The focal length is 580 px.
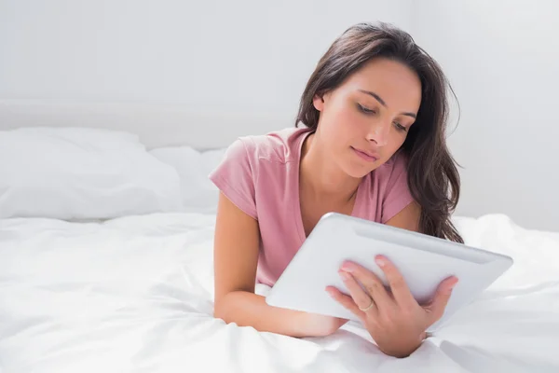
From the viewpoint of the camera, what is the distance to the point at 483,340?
3.32 feet

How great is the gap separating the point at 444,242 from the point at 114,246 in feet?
3.73

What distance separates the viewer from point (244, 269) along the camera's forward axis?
116cm

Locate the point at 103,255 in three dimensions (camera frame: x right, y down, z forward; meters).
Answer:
(-0.48, 0.19, 1.57)

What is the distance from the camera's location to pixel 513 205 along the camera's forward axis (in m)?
3.07

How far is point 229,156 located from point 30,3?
1687 millimetres

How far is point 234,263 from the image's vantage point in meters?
1.16

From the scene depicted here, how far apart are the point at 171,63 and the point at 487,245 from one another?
1.74m

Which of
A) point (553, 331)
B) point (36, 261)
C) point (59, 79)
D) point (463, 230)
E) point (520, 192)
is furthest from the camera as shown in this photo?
point (520, 192)

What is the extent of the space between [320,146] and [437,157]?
0.25 metres

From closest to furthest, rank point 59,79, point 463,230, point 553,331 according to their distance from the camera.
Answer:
1. point 553,331
2. point 463,230
3. point 59,79

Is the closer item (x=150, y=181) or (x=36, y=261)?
(x=36, y=261)

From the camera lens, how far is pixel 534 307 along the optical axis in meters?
1.20

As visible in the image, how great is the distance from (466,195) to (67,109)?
7.41 feet

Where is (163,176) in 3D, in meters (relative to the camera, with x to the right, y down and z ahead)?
(-0.47, -0.04, 2.34)

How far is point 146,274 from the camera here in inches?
56.0

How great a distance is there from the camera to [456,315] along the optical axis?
3.92ft

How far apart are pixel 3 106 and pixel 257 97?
125cm

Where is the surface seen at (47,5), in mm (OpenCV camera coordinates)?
(-1001, -781, 2486)

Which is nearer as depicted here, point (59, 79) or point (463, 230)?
point (463, 230)

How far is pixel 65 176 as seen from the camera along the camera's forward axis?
2.06 m

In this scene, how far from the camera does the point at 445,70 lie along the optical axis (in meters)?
3.49
